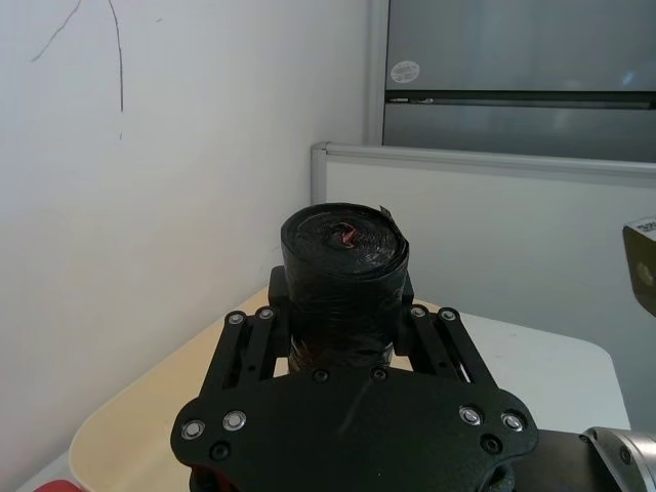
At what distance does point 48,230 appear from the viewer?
334 millimetres

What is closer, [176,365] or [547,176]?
[176,365]

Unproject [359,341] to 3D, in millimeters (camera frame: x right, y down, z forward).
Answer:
(12, 34, 147)

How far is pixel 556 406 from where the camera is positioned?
45.8 centimetres

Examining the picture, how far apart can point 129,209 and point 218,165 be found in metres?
0.130

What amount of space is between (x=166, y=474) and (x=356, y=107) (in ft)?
2.237

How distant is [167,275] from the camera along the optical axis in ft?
1.531

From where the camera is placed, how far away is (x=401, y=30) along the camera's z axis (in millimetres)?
768

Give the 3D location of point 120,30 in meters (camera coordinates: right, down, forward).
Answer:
(-0.177, -0.186, 0.342)

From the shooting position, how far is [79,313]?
14.95 inches

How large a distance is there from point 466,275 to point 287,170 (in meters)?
0.339

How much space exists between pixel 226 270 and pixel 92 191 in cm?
22.8

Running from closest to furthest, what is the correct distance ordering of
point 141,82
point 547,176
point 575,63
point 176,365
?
1. point 141,82
2. point 176,365
3. point 547,176
4. point 575,63

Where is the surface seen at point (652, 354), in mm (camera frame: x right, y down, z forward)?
(489, 161, 600)

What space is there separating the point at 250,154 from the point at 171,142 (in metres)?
0.136

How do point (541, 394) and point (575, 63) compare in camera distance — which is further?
point (575, 63)

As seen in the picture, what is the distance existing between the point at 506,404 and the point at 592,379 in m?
0.514

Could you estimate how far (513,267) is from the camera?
634 mm

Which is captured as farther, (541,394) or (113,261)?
(541,394)

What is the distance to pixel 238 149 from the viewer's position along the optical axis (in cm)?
51.9

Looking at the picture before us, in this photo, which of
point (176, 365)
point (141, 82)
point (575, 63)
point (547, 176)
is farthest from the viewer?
point (575, 63)

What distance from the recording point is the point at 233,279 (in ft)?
1.900

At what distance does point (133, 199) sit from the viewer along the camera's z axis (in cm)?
40.0
